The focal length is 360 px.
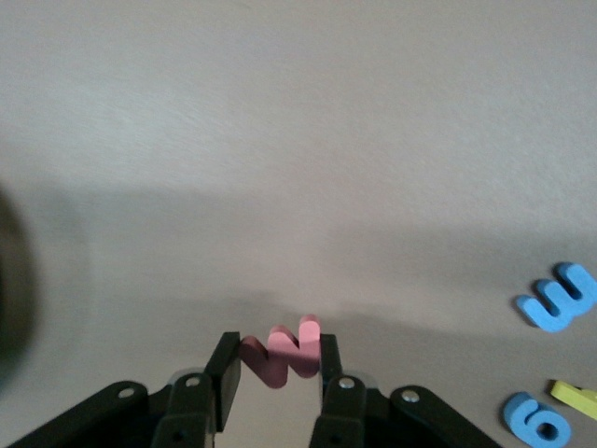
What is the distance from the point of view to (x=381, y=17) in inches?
7.40

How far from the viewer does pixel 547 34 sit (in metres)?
0.181

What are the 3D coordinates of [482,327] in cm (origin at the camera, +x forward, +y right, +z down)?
(20.1, 10.2, 5.5)

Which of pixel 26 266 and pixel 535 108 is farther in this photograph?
pixel 26 266

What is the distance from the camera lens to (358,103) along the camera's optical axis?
0.194 m

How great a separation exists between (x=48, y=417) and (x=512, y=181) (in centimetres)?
31.8

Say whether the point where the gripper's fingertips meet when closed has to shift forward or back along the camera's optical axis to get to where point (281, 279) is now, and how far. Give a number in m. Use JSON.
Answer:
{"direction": "forward", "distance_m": 0.045}

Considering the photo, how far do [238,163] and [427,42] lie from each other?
0.391 ft

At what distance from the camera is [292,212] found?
0.204 m

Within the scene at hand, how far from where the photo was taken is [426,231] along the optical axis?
0.198m

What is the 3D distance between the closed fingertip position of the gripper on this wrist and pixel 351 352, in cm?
6.1

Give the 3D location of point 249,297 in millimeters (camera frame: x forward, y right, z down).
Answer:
(212, -30, 41)

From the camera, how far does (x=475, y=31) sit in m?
0.184

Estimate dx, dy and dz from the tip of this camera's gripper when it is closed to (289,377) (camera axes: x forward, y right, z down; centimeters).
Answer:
(5.1, 0.3, 2.7)

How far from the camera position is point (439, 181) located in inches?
7.66

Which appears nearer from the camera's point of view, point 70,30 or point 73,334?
point 70,30

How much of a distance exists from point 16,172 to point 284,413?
0.219 metres

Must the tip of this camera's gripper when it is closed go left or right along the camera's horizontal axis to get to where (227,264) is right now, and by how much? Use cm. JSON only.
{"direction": "left", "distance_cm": 3.3}

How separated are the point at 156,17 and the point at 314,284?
0.569ft

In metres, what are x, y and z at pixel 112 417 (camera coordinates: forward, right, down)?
(0.098, -0.052, 0.052)

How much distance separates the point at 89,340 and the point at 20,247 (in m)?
0.071

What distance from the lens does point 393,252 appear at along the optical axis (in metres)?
0.201

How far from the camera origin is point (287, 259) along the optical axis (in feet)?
0.680

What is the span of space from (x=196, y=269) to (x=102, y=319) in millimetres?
70
